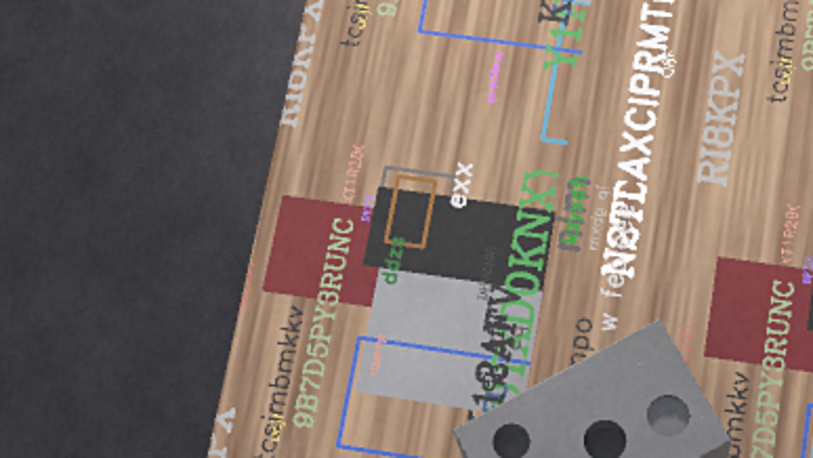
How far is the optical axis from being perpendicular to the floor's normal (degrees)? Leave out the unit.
71

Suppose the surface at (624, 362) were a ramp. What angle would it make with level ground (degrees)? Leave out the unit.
0

